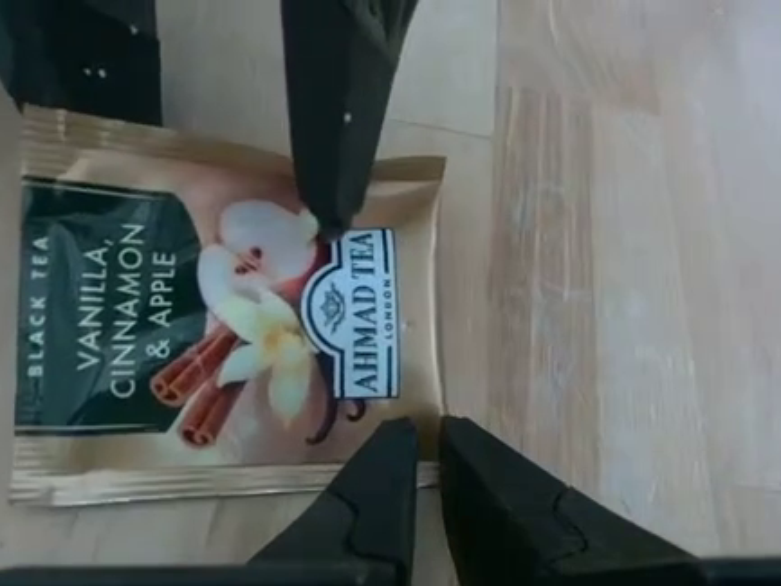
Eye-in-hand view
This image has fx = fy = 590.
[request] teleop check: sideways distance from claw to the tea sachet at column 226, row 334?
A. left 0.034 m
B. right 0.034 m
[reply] A
